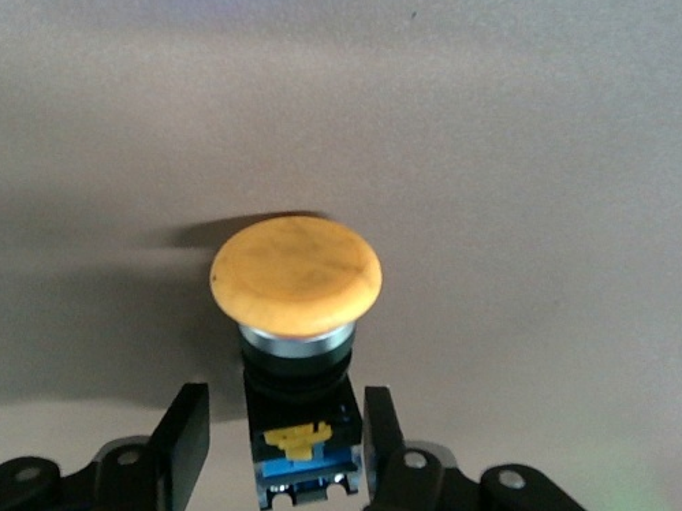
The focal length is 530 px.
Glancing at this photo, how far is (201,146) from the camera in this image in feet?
0.372

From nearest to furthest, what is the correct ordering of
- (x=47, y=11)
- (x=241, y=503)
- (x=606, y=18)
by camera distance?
(x=47, y=11) → (x=606, y=18) → (x=241, y=503)

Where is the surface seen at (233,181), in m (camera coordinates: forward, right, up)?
(0.120, -0.025, 0.017)

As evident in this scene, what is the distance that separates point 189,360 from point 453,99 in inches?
3.95

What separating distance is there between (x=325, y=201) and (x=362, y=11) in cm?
4.4

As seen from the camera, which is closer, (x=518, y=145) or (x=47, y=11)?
(x=47, y=11)

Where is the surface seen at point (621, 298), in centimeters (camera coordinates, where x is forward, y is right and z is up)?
(17.8, 9.2, -1.4)

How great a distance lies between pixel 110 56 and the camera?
0.322 ft

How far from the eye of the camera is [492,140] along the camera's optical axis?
0.129 m

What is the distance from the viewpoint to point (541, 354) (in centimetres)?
18.7

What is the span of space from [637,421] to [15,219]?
243 mm

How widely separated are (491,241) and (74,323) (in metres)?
0.114

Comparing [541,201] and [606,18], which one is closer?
[606,18]

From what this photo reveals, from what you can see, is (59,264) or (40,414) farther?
(40,414)

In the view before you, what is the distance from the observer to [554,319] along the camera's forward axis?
0.176 metres

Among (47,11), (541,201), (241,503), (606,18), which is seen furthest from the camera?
(241,503)

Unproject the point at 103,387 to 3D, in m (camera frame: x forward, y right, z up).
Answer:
(0.151, -0.069, -0.038)

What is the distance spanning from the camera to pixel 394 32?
10.8 cm

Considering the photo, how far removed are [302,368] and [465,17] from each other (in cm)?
8.4

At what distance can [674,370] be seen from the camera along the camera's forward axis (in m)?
0.213

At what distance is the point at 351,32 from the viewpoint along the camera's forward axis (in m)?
0.106

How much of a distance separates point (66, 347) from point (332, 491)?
0.120 meters

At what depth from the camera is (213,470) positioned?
7.34 inches
